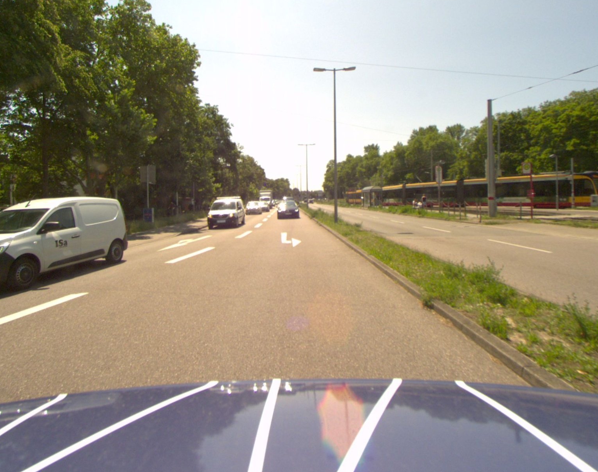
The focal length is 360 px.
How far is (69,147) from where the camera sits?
19.7 m

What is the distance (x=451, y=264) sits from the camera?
8872 millimetres

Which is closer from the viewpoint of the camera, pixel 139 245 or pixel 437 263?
pixel 437 263

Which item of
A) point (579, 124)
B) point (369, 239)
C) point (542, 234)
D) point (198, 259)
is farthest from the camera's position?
point (579, 124)

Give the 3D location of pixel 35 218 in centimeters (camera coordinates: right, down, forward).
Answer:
(-652, -42, 837)

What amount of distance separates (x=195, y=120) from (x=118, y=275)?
26264 mm

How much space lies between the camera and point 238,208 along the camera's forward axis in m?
21.7

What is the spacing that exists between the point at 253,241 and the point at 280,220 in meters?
12.8

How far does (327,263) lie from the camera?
919 centimetres

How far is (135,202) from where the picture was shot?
28.9m

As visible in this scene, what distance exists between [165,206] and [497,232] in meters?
31.7

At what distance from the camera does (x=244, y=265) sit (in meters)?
9.12

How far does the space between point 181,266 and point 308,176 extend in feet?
126

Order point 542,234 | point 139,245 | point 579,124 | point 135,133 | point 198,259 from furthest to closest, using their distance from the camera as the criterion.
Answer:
1. point 579,124
2. point 135,133
3. point 542,234
4. point 139,245
5. point 198,259

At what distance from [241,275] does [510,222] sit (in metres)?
17.7

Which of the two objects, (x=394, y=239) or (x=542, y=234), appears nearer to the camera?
(x=394, y=239)

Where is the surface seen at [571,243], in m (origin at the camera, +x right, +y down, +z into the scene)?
(9.11, 0.21, 12.75)

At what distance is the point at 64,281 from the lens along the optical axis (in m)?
7.84

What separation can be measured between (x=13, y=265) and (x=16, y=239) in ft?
2.10

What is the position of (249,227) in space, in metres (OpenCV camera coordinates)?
(-3.13, -0.57, 21.87)

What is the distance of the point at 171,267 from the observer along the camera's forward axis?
362 inches

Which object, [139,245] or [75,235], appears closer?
[75,235]

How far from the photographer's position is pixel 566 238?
14336 mm
